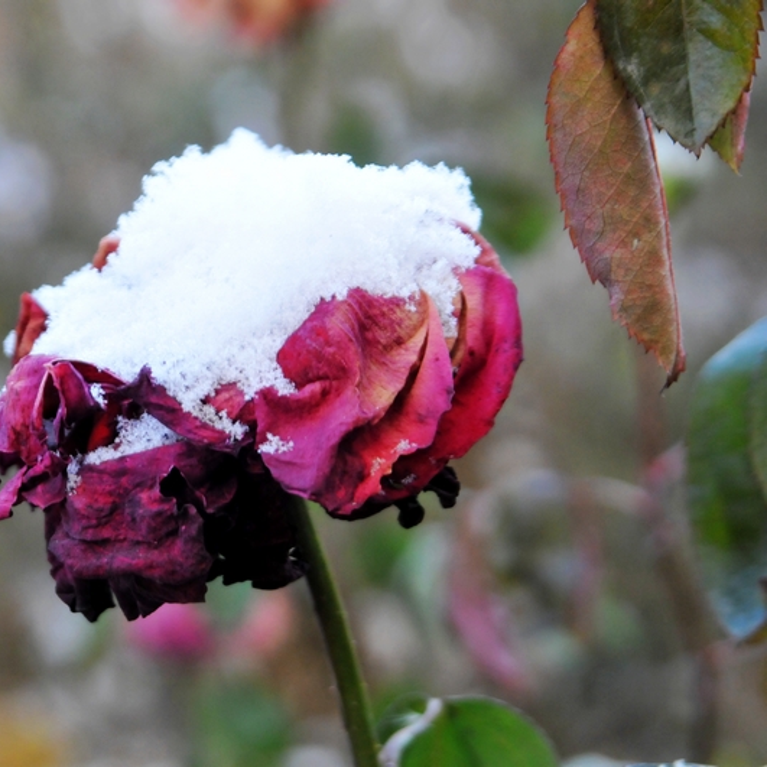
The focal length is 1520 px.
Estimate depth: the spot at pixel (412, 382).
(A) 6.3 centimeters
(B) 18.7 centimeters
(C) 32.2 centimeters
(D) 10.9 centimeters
B
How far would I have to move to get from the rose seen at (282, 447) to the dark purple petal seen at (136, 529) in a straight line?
2.1 centimeters
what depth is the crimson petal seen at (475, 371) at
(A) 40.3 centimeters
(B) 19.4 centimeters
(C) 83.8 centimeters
B
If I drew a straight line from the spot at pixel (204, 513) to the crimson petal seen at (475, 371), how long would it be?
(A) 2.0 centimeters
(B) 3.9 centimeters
B
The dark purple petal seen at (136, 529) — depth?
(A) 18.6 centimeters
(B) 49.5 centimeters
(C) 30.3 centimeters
A
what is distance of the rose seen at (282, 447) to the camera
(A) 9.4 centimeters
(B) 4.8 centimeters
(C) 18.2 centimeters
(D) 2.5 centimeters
C
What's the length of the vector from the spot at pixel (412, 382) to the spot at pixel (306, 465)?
1.9 centimeters
